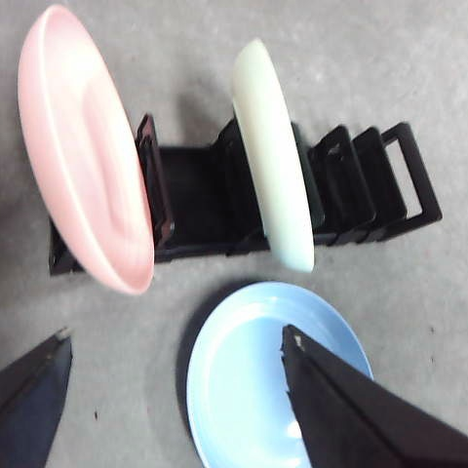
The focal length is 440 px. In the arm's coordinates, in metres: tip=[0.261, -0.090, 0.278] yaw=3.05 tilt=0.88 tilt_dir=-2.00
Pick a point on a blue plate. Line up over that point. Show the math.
Blue plate: pixel (249, 381)
Spot straight below the gripper: (56, 412)
Error right in the picture ~ 0.166 m
Error up in the picture ~ 0.028 m
Picture right, in the arm's axes = (cos(yaw), sin(yaw)) = (cos(3.05), sin(3.05)) = (-0.996, 0.091)
Picture up, in the arm's axes = (-sin(yaw), cos(yaw)) = (-0.091, -0.996)
Move = error right * picture right + error up * picture up = 0.166 * (-0.996, 0.091) + 0.028 * (-0.091, -0.996) = (-0.168, -0.013) m
Target = tip + move = (0.261, -0.090) + (-0.168, -0.013) = (0.093, -0.103) m
Distance to move = sqrt((-0.168)**2 + (-0.013)**2) = 0.169 m
Lined up before the move (within 0.02 m)? 0.169 >= 0.02, so no
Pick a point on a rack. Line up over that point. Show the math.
Rack: pixel (190, 195)
Spot straight below the gripper: (56, 412)
Error right in the picture ~ 0.104 m
Error up in the picture ~ 0.200 m
Picture right, in the arm's axes = (cos(yaw), sin(yaw)) = (cos(3.05), sin(3.05)) = (-0.996, 0.091)
Picture up, in the arm's axes = (-sin(yaw), cos(yaw)) = (-0.091, -0.996)
Move = error right * picture right + error up * picture up = 0.104 * (-0.996, 0.091) + 0.200 * (-0.091, -0.996) = (-0.122, -0.190) m
Target = tip + move = (0.261, -0.090) + (-0.122, -0.190) = (0.139, -0.280) m
Distance to move = sqrt((-0.122)**2 + (-0.190)**2) = 0.226 m
Lined up before the move (within 0.02 m)? 0.226 >= 0.02, so no
